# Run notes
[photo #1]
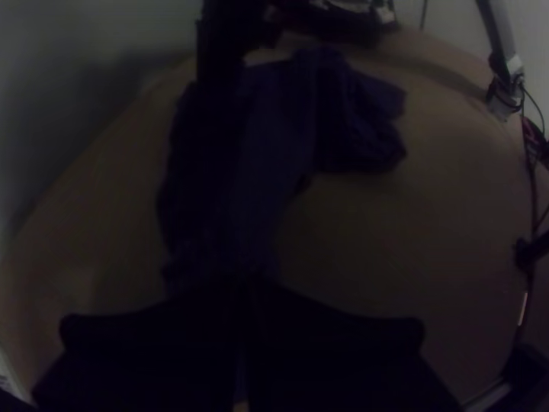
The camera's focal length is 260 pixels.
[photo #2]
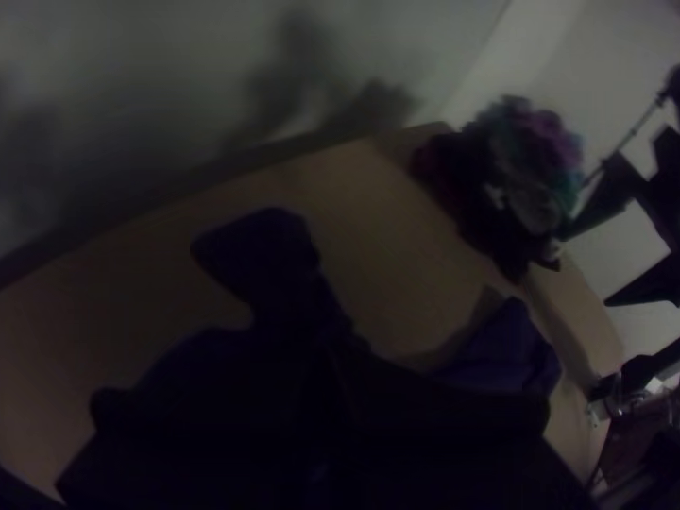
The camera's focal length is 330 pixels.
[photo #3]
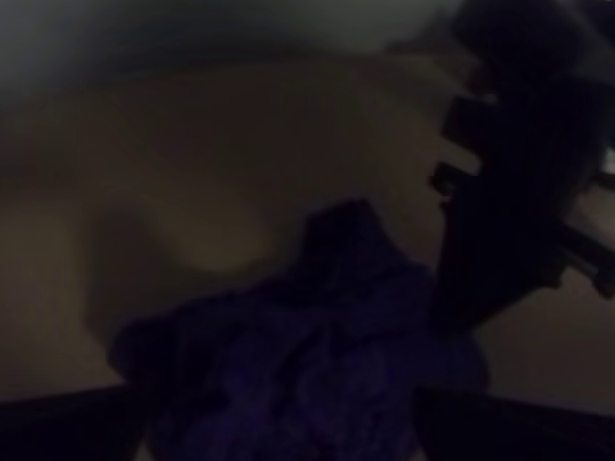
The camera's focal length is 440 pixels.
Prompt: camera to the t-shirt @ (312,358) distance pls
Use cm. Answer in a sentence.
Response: The estimated depth of the t-shirt @ (312,358) from the camera is 30.3 cm.

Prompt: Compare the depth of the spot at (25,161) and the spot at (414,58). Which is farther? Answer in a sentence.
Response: From the camera's viewpoint, the farther of the spot at (25,161) and the spot at (414,58) is the spot at (414,58).

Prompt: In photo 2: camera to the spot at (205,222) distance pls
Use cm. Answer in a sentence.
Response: The estimated depth of the spot at (205,222) from the camera is 36.7 cm.

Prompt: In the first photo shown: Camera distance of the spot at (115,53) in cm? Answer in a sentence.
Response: From where the picture was taken, the spot at (115,53) is about 45.9 cm away.

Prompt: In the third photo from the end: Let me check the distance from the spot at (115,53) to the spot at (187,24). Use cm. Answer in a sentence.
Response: The distance separating the spot at (115,53) and the spot at (187,24) is roughly 23.9 cm.

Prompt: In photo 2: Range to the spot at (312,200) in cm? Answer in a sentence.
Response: The camera sees the spot at (312,200) at a depth of 44.2 cm.

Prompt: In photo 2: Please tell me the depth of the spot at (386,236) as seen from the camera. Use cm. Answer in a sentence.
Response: Looking through the camera, the spot at (386,236) is about 45.3 cm away.

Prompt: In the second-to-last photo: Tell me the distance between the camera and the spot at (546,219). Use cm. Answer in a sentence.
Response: The estimated depth of the spot at (546,219) from the camera is 44.1 cm.

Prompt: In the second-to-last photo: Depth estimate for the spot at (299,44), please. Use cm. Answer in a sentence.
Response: Seen from the camera, the spot at (299,44) lies at a depth of 43.8 cm.

